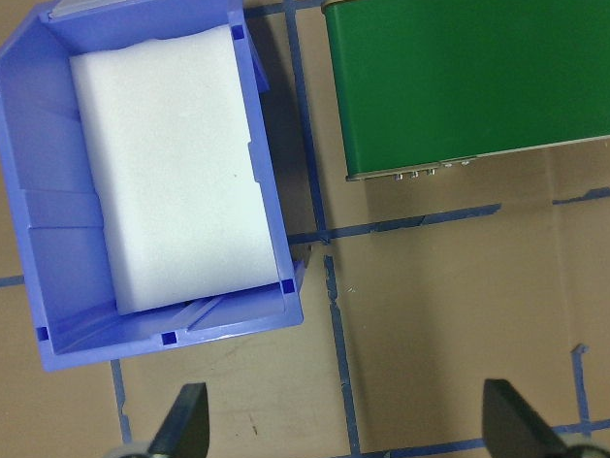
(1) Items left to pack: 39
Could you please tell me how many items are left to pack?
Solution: 39 items
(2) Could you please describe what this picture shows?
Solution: A wrist or gripper camera looks down at a brown surface marked with dark tape lines, where a blue plastic bin holds a white flat pad and a green box-like object sits at the upper right, with two dark gripper fingers at the bottom edge.
(3) If I'm looking through this camera, how far away is the spot at pixel (333, 35)? Report lengths in inches.
Solution: 15.6
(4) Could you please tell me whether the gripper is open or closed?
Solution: The gripper is open.
(5) Can you tell how much farther the camera is from the spot at pixel (440, 435) than from the blue bin at (51, 268)? Report lengths in inches.
Solution: 4.2
(6) What distance separates the spot at pixel (116, 64) from the blue bin at (51, 268)? Report lengths in inches.
Solution: 8.1
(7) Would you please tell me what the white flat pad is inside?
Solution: The blue plastic bin.
